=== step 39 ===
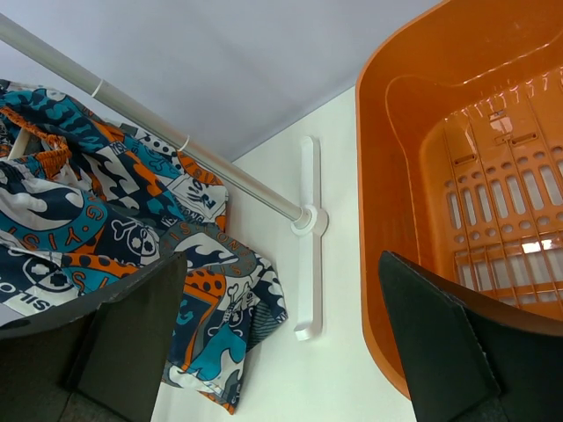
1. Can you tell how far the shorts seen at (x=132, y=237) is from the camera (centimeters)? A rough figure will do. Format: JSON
{"estimate_cm": 45}
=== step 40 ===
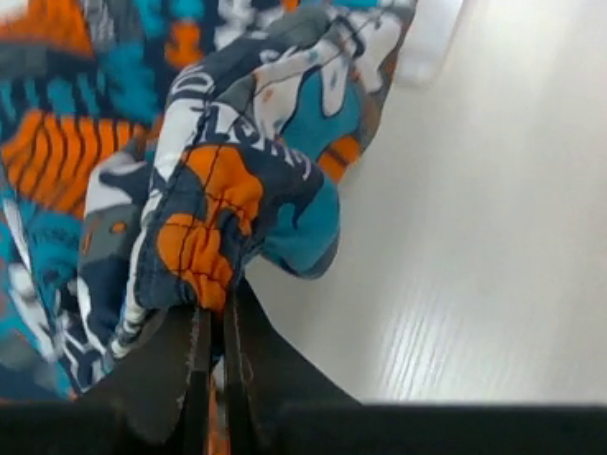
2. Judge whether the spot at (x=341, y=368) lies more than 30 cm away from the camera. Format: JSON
{"estimate": true}
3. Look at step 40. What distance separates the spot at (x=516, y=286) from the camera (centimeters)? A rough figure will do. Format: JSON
{"estimate_cm": 44}
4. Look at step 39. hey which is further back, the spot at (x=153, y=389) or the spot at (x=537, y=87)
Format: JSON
{"estimate": "spot at (x=537, y=87)"}
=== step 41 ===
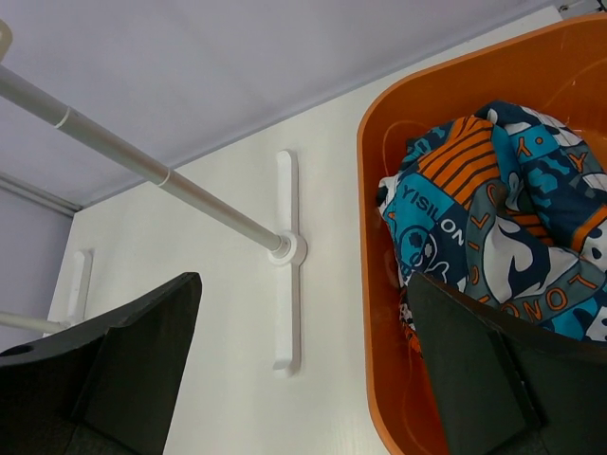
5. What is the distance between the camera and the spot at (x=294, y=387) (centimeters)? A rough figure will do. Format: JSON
{"estimate_cm": 50}
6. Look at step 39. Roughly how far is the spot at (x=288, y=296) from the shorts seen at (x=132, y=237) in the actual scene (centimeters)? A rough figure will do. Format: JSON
{"estimate_cm": 25}
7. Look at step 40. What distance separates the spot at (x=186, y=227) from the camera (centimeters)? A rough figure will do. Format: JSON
{"estimate_cm": 13}
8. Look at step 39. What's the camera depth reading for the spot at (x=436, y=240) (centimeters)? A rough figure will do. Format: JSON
{"estimate_cm": 39}
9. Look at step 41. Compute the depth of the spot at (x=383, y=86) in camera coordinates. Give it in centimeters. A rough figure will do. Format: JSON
{"estimate_cm": 64}
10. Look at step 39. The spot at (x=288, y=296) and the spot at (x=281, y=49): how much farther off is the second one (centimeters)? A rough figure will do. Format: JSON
{"estimate_cm": 10}
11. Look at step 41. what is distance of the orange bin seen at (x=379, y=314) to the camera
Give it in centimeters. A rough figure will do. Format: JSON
{"estimate_cm": 33}
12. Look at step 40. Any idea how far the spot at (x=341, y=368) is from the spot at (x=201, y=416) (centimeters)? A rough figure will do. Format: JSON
{"estimate_cm": 37}
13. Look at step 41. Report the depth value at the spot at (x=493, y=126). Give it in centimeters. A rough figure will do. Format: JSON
{"estimate_cm": 34}
